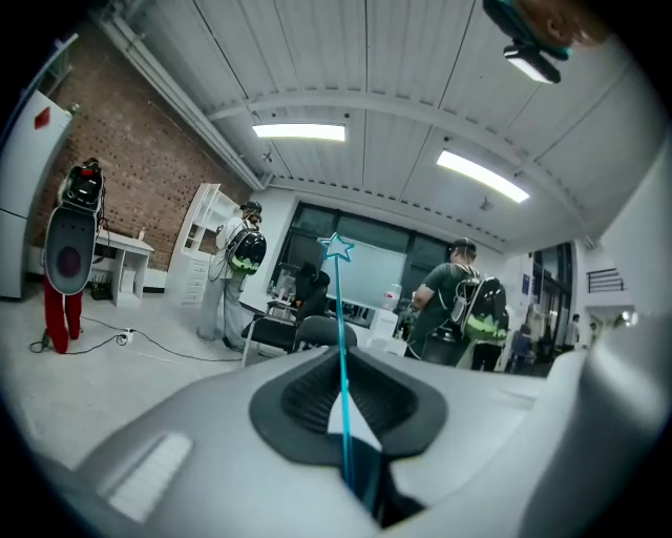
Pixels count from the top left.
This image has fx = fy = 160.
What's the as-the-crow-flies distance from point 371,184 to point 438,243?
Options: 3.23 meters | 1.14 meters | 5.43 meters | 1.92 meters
1.92 meters
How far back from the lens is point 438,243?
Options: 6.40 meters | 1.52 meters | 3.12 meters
3.12 meters
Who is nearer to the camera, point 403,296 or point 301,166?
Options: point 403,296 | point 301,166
point 301,166
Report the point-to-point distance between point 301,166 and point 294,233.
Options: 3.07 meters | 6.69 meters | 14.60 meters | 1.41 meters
1.41 meters
